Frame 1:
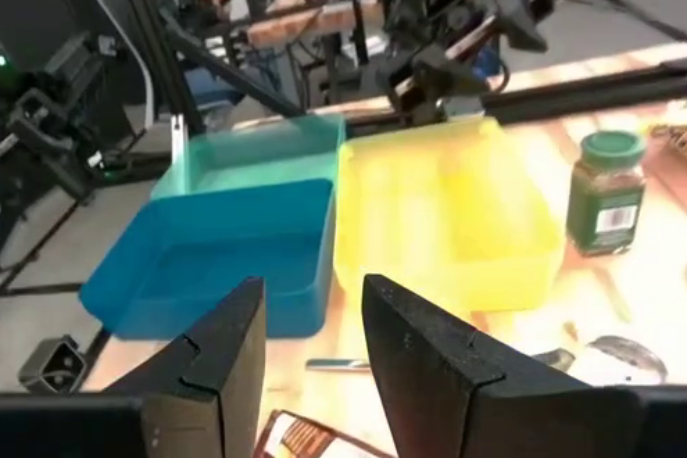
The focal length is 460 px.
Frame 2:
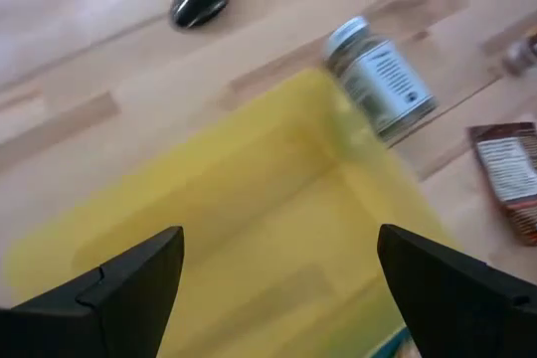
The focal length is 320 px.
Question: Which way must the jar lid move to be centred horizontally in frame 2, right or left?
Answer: Left

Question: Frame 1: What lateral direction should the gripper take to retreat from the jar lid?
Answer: Left

